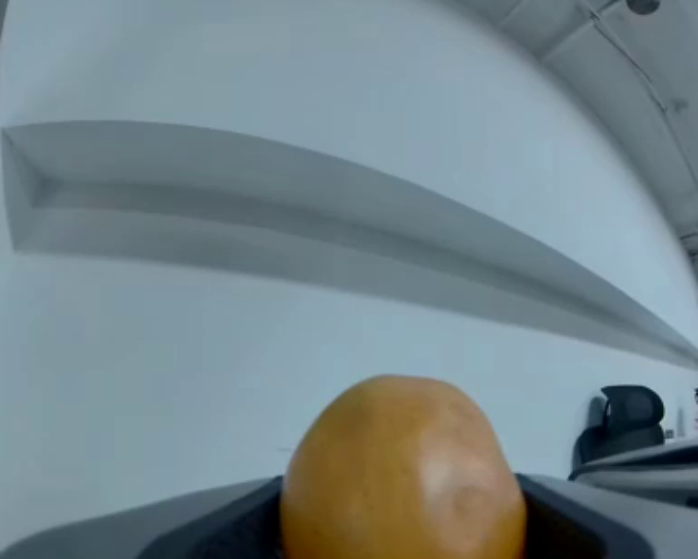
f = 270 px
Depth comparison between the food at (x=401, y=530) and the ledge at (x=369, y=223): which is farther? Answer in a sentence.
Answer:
That would be the ledge.
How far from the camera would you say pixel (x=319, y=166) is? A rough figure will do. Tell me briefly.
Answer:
Close to 44 centimetres.
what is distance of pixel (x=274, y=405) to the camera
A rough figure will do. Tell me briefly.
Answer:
Around 41 centimetres.
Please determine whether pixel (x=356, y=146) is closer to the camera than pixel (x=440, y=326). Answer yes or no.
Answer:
Yes
